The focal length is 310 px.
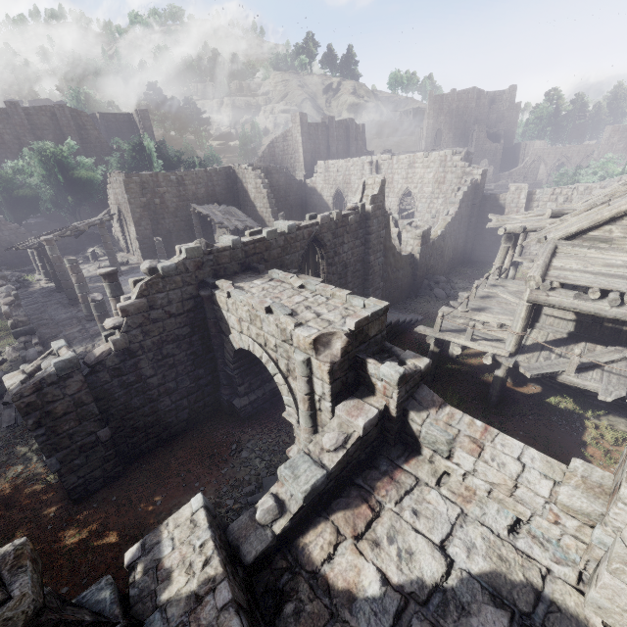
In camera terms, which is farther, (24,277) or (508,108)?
(508,108)

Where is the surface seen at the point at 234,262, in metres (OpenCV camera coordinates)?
(-2.66, -1.74, 10.59)

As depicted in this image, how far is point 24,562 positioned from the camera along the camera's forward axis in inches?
125

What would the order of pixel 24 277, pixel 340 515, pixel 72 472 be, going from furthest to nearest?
pixel 24 277, pixel 72 472, pixel 340 515

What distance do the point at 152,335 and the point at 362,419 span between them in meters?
6.58

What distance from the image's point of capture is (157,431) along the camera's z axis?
10.1 metres

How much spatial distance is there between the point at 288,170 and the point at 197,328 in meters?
33.9

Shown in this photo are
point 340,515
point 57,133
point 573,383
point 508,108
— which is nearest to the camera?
point 340,515

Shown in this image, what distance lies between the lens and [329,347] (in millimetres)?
6707

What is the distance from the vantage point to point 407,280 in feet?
67.1

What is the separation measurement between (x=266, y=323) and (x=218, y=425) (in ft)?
17.9

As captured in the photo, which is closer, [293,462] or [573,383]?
[293,462]

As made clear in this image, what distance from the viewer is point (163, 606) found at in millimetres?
4180

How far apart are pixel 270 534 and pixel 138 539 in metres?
4.45

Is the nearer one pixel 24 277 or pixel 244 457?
pixel 244 457

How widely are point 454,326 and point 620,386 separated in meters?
4.95

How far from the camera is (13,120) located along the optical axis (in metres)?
34.4

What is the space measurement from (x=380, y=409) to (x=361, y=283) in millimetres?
10705

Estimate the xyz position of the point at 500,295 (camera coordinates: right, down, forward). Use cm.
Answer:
(856, -83, 1438)

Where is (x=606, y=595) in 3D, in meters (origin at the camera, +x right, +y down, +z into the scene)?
(3.96, 3.80, 4.23)

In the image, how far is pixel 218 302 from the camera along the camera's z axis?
31.2 feet

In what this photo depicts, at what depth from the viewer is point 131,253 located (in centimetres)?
2975

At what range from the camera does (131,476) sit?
366 inches
